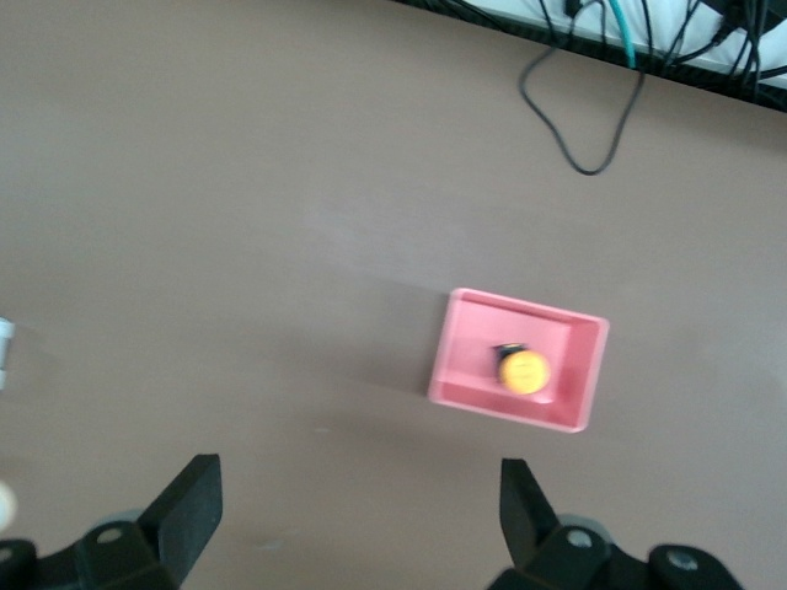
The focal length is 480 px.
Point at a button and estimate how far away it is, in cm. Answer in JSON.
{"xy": [523, 371], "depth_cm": 42.3}
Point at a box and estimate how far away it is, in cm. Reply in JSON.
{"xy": [462, 376], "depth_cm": 50.2}
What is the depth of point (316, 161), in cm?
49.9
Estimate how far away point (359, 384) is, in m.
0.50
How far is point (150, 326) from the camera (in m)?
0.50
